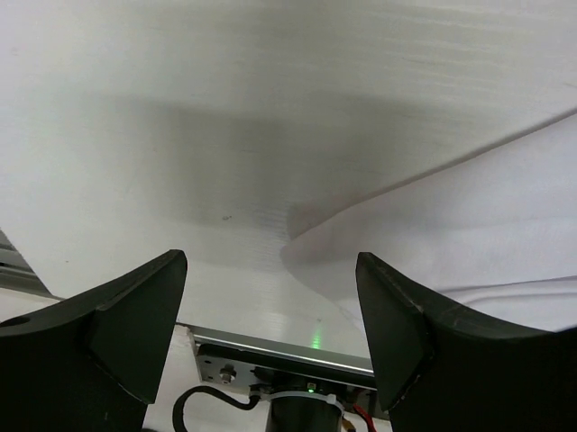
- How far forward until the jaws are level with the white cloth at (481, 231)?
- It's 1.3 cm.
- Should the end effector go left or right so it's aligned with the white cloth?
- For the white cloth, it's right.
